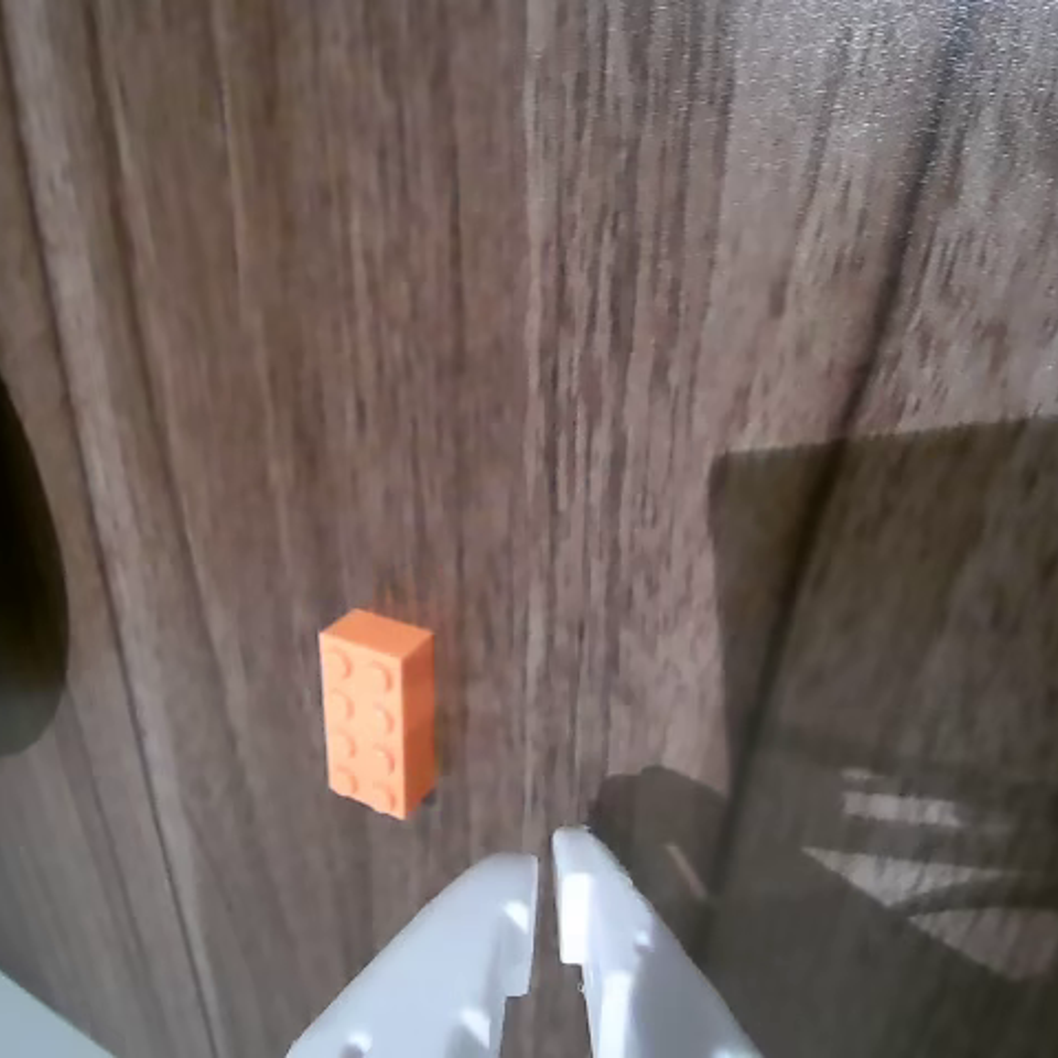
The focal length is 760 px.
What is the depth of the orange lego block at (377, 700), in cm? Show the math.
Actual size: about 3.4 cm
Endpoints: (376, 615), (380, 809)
Apparent size = sqrt((380 - 376)^2 + (809 - 615)^2) = 194 px
Distance = focal length * actual size / apparent size = 760 * 3.4 / 194 = 13.3 cm
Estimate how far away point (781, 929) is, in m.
0.116
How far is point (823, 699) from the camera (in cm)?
10.0
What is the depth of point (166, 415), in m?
0.143
